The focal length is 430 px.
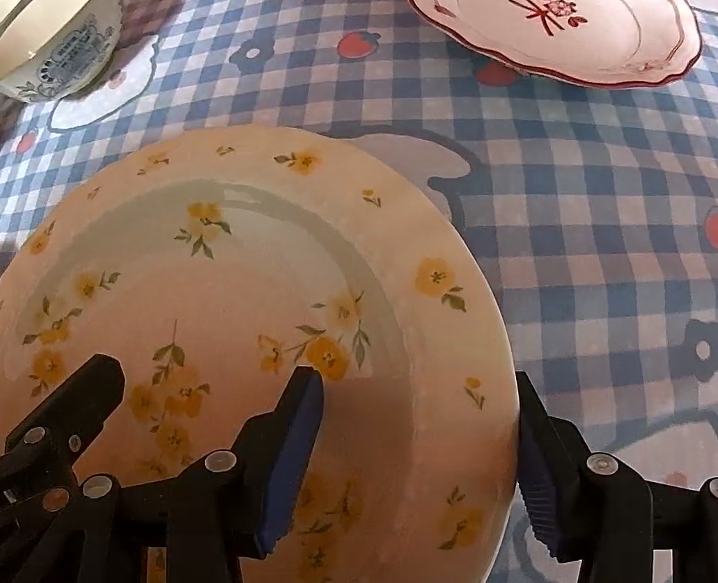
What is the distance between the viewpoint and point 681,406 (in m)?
0.137

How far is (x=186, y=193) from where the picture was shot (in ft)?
0.468

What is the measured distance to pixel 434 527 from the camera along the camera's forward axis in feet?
0.281

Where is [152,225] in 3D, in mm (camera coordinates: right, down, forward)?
(-78, -24, 147)

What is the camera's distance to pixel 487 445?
3.57 inches

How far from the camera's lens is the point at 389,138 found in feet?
0.620

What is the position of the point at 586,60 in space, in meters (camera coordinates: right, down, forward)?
(0.118, -0.123, 0.180)

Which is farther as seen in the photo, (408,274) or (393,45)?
(393,45)

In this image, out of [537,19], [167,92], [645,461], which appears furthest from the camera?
[167,92]

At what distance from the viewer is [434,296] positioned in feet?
0.354

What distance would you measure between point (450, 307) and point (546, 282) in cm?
7.6

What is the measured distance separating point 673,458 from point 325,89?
9.42 inches

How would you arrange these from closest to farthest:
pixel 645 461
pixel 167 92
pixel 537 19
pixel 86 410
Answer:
pixel 86 410 → pixel 645 461 → pixel 537 19 → pixel 167 92

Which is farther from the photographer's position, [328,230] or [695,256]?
[695,256]

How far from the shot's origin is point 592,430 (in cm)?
14.2

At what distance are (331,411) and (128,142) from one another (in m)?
0.201

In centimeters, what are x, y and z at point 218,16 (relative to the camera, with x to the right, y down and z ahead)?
(-10.2, -18.5, 23.9)

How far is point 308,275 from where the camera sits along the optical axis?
0.133 meters

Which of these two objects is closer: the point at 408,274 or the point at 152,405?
the point at 408,274

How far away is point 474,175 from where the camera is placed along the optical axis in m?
0.178

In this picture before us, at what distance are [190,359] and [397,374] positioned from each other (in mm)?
77

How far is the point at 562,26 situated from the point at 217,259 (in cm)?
21.7

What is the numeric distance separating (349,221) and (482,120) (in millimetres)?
106
